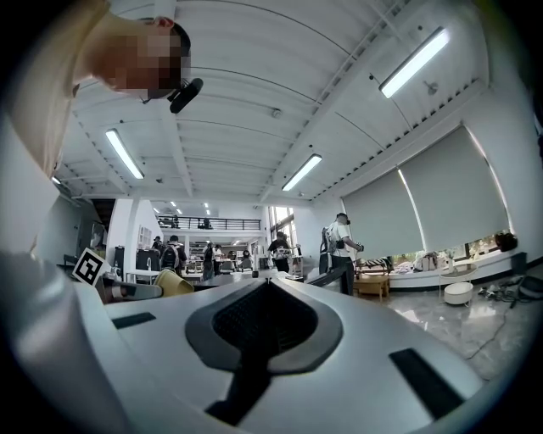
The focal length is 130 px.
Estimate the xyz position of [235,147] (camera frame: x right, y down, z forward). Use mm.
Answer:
(-604, -1152, 2032)

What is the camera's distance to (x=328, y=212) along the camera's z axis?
12.399 feet

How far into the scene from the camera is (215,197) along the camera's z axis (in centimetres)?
328.1

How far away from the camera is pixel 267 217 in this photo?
4903 mm

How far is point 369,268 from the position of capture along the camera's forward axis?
2.442 metres

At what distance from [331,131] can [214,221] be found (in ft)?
14.154

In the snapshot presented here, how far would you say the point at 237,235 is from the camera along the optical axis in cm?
449.2

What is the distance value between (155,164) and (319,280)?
327.5cm

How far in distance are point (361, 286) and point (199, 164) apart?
13.692 feet

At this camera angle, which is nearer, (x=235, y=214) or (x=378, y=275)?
(x=378, y=275)

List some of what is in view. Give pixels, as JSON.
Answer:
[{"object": "container", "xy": [174, 282]}]

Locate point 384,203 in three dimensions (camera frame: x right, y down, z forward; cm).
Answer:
(270.0, -25.0, 243.2)

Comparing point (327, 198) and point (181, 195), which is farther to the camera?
point (327, 198)

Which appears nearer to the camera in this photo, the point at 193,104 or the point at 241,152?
the point at 193,104

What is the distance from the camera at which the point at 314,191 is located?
12.551ft

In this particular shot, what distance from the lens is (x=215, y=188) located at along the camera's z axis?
3.206 meters

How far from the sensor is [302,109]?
1445 mm

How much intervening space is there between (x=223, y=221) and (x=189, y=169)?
8.163 ft
